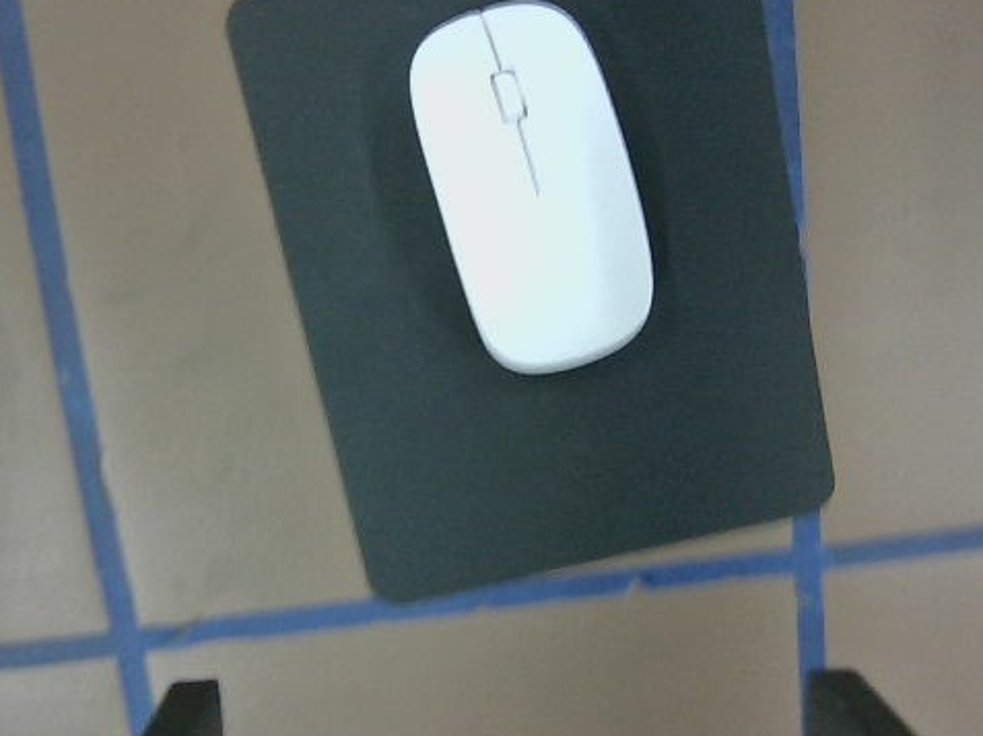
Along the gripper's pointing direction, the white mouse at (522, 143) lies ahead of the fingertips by 0.142 meters.
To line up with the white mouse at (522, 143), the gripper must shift right.
